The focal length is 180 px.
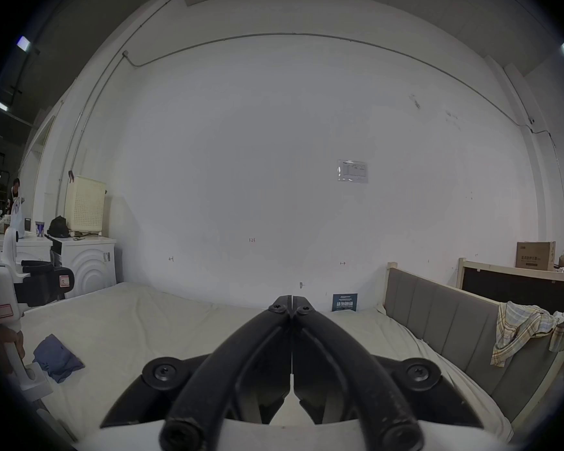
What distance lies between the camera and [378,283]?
114.4 cm

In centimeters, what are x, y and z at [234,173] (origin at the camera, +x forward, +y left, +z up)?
(123.5, 33.8, 36.7)

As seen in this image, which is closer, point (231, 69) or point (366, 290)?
point (366, 290)

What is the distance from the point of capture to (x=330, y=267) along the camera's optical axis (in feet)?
3.84

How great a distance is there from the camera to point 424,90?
117.7 cm

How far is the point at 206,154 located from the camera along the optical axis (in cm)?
125.4

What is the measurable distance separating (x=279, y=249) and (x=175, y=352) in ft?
2.77

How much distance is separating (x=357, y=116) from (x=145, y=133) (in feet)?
6.28

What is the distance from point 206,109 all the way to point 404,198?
174.7 cm

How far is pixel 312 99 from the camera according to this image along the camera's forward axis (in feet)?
4.01

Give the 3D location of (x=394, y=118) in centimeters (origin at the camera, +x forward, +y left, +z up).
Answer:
(118.7, -94.5, 90.6)

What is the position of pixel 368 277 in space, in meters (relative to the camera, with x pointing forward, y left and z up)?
(1.151, -0.597, -0.363)

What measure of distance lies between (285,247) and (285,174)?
19.14 inches

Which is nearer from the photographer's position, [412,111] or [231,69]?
[412,111]

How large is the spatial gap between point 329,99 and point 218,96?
939mm

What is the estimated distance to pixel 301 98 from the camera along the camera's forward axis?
1.23 metres

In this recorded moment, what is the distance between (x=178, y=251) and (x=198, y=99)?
4.316 feet

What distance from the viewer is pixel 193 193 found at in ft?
4.10

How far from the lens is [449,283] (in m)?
1.09

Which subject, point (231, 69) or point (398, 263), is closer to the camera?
point (398, 263)

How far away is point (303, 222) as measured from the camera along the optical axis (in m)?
1.20
